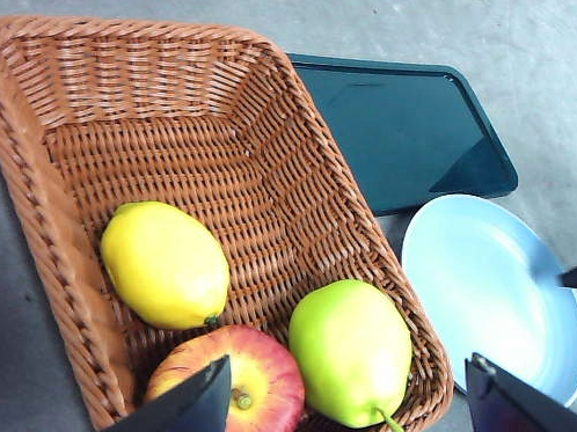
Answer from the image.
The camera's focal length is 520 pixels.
the plate at pixel x=482, y=273 → the lemon at pixel x=165, y=262 length - 11.6 inches
the lemon depth estimate - 10.6 inches
the lemon physical width - 2.9 inches
depth order the green apple vs the basket - farther - The basket
